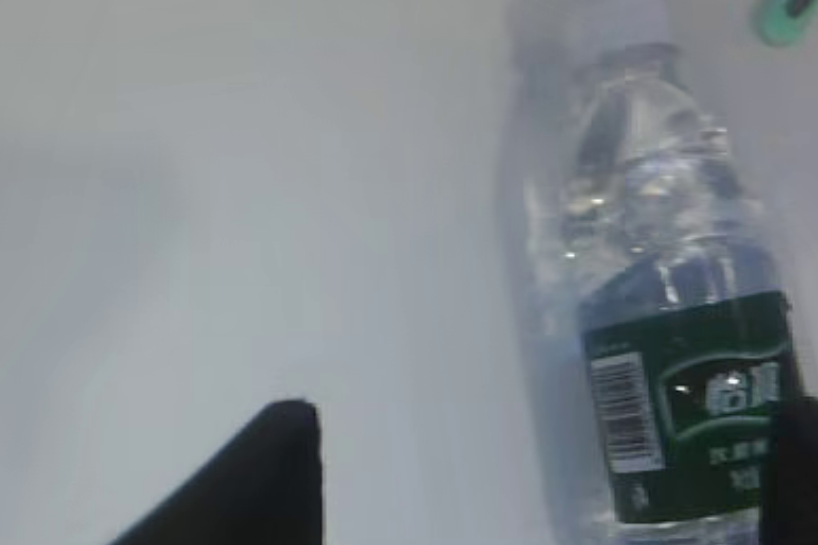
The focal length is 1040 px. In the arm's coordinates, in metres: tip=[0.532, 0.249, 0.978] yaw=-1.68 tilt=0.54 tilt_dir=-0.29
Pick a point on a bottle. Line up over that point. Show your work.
Bottle: pixel (689, 359)
Going straight down, the gripper lands at: (462, 407)
Offset right in the picture ≈ 0.057 m
Offset up in the picture ≈ 0.015 m
Picture right, in the arm's axes = (cos(yaw), sin(yaw)) = (cos(-1.68), sin(-1.68)) = (-0.109, -0.994)
Picture up, in the arm's axes = (-sin(yaw), cos(yaw)) = (0.994, -0.109)
Move = offset right * picture right + offset up * picture up = 0.057 * (-0.109, -0.994) + 0.015 * (0.994, -0.109) = (0.009, -0.058) m
New position = tip + move = (0.532, 0.249) + (0.009, -0.058) = (0.541, 0.191) m
Distance to move = sqrt(0.009^2 + (-0.058)^2) = 0.059 m
Lined up already (within 0.02 m)? 0.059 >= 0.02, so no
